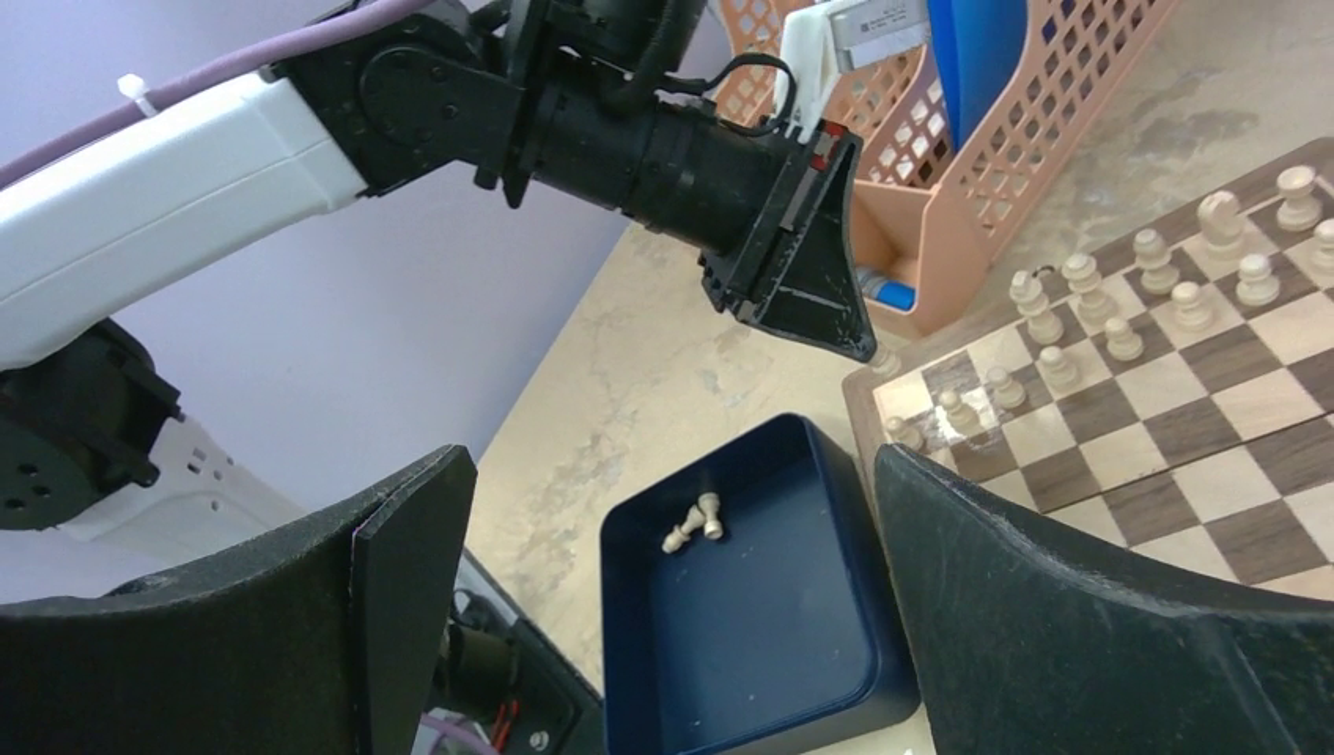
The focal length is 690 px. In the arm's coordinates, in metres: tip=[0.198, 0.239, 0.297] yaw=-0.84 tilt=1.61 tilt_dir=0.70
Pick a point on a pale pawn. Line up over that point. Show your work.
Pale pawn: at (1257, 283)
Spot straight below the gripper: (1061, 733)
Error right in the picture: about 0.162 m
Error up in the picture: about 0.163 m
Picture right, in the arm's axes = (cos(yaw), sin(yaw)) = (cos(-0.84), sin(-0.84)) = (0.667, -0.745)
Picture up, in the arm's axes = (-sin(yaw), cos(yaw)) = (0.745, 0.667)
Move = error right * picture right + error up * picture up = 0.162 * (0.667, -0.745) + 0.163 * (0.745, 0.667) = (0.229, -0.012) m
Goal = tip + move = (0.198, 0.239) + (0.229, -0.012) = (0.427, 0.227) m
Length of the move = sqrt(0.229^2 + (-0.012)^2) = 0.229 m
Lined up before the move (within 0.02 m)? 0.229 >= 0.02, so no
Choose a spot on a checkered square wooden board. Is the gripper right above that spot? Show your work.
Checkered square wooden board: at (1174, 455)
Spot straight below the gripper: (1061, 733)
Error right in the picture: about 0.096 m
Error up in the picture: about 0.099 m
Picture right, in the arm's axes = (cos(yaw), sin(yaw)) = (cos(-0.84), sin(-0.84)) = (0.667, -0.745)
Picture up, in the arm's axes = (-sin(yaw), cos(yaw)) = (0.745, 0.667)
Move = error right * picture right + error up * picture up = 0.096 * (0.667, -0.745) + 0.099 * (0.745, 0.667) = (0.138, -0.005) m
Goal = tip + move = (0.198, 0.239) + (0.138, -0.005) = (0.336, 0.234) m
Length of the move = sqrt(0.138^2 + (-0.005)^2) = 0.138 m
Lined up (within 0.02 m)? 0.138 >= 0.02, so no
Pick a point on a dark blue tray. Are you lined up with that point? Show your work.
Dark blue tray: at (757, 664)
Spot straight below the gripper: (1061, 733)
Error right in the picture: about -0.162 m
Error up in the picture: about 0.068 m
Picture right, in the arm's axes = (cos(yaw), sin(yaw)) = (cos(-0.84), sin(-0.84)) = (0.667, -0.745)
Picture up, in the arm's axes = (-sin(yaw), cos(yaw)) = (0.745, 0.667)
Move = error right * picture right + error up * picture up = -0.162 * (0.667, -0.745) + 0.068 * (0.745, 0.667) = (-0.057, 0.166) m
Goal = tip + move = (0.198, 0.239) + (-0.057, 0.166) = (0.141, 0.405) m
Length of the move = sqrt((-0.057)^2 + 0.166^2) = 0.176 m
Lined up (within 0.02 m)? 0.176 >= 0.02, so no
